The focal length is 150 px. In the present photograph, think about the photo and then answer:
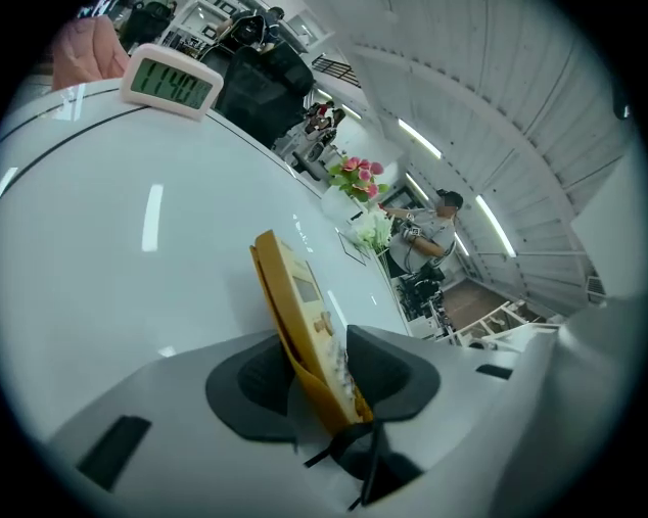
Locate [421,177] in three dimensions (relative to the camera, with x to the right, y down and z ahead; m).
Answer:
(3.013, -2.503, 3.950)

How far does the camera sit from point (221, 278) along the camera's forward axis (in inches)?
3.77

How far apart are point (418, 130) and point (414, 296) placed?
14.137 ft

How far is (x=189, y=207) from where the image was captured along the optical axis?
0.320 ft

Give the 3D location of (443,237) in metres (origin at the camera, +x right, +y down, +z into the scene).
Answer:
(1.087, -0.191, 1.201)

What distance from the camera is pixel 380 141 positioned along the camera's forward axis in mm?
3759

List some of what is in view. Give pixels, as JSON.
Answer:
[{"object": "calculator", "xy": [301, 299]}]

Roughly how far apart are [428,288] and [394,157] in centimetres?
392.9

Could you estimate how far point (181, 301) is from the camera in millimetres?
68

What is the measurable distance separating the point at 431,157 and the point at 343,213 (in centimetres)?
450.1

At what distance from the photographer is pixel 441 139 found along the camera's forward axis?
2225 mm

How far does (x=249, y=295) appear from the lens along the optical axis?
10.7cm

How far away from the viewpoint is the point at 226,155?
0.168 metres

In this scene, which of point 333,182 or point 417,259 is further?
point 417,259

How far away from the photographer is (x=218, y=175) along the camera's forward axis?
0.140m

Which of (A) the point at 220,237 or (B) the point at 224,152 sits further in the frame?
(B) the point at 224,152

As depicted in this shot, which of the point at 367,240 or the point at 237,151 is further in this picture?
the point at 367,240
